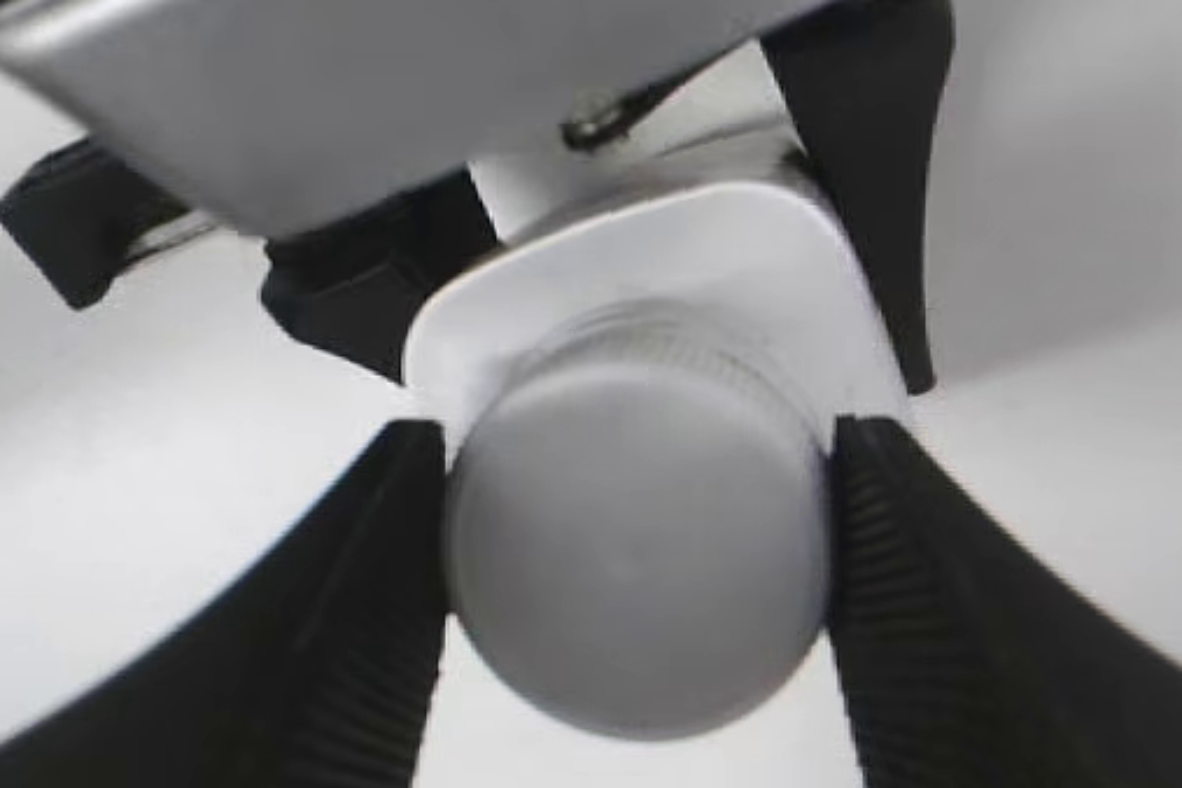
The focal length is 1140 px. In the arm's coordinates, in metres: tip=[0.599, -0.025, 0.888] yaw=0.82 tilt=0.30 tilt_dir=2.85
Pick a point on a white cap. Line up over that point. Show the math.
White cap: at (637, 556)
Where the gripper would land: (642, 507)
Gap right in the image ≈ 0.002 m
Gap up in the image ≈ 0.003 m
Image right, in the arm's axes = (cos(yaw), sin(yaw)) = (cos(0.82), sin(0.82)) = (0.682, 0.731)
Image up, in the arm's axes = (-sin(yaw), cos(yaw)) = (-0.731, 0.682)
Move = gap right × image right + gap up × image up = 0.002 × (0.682, 0.731) + 0.003 × (-0.731, 0.682) = (-0.001, 0.004) m
Target = tip + move = (0.599, -0.025) + (-0.001, 0.004) = (0.598, -0.021) m
Length of the move = √((-0.001)² + 0.004²) = 0.004 m
Lined up to begin with (within 0.02 m)? 0.004 < 0.02, so yes
